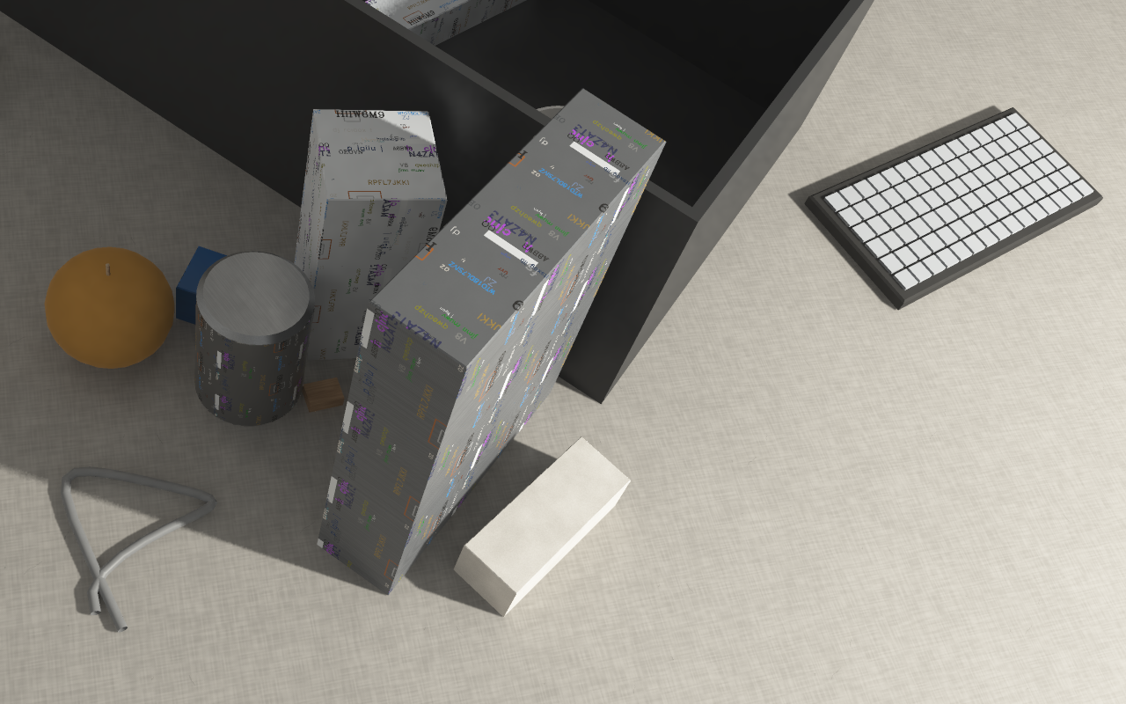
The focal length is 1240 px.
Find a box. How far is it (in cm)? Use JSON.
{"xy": [363, 215], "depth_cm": 77.4}
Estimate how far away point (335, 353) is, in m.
0.900
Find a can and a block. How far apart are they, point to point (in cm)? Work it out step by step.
Can: pixel (252, 337), depth ≈ 77.2 cm
Block: pixel (540, 525), depth ≈ 82.9 cm
Offset in the image plane ≈ 21.8 cm
Depth offset = 82.9 - 77.2 = 5.7 cm
Straight-line distance = √(offset in the image plane² + depth offset²) = √(21.8² + 5.7²) = 22.5 cm
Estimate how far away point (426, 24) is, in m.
1.074
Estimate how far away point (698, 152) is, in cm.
112.1
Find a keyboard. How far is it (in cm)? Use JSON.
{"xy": [952, 205], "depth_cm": 114.7}
